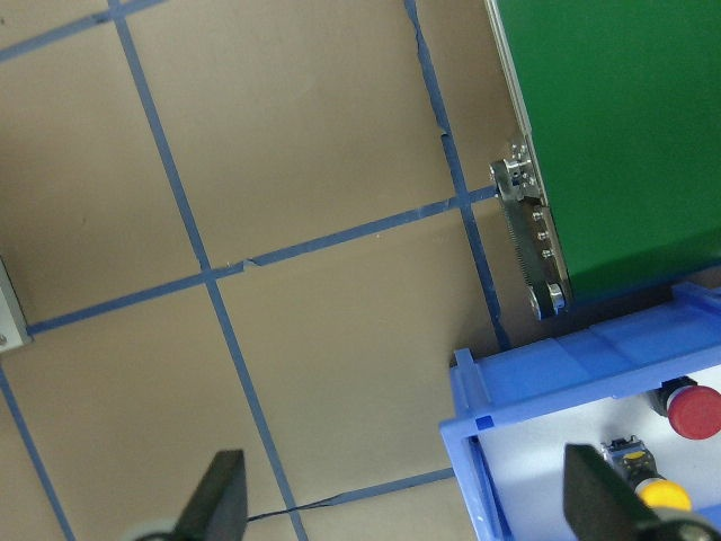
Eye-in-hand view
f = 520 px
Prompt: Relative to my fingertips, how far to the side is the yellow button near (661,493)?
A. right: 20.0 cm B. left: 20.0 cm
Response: A. right: 20.0 cm

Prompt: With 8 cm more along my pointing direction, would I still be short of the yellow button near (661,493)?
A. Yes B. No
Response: A. Yes

